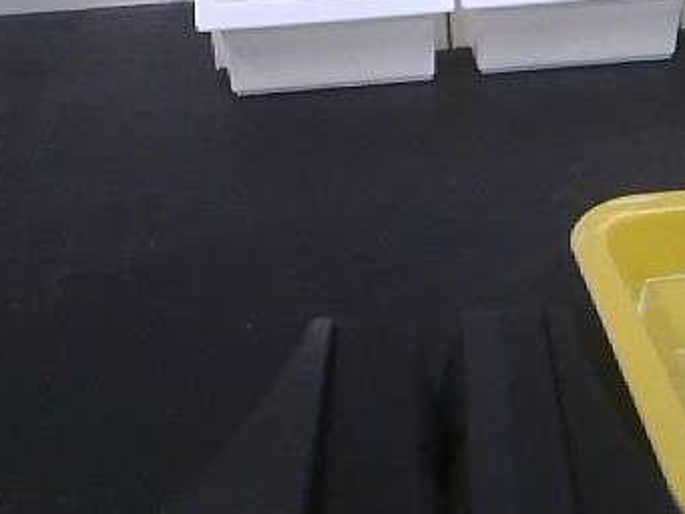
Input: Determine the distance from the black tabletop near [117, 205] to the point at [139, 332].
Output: 114 millimetres.
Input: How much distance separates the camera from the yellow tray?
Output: 408 millimetres.
